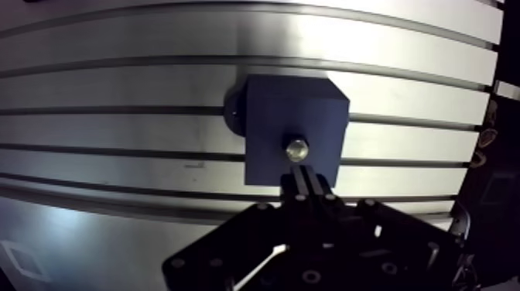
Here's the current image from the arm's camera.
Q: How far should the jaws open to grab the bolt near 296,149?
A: About 0.6 inches, judging by the image.
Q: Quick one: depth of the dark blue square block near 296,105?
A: Somewhere near 8.1 inches.
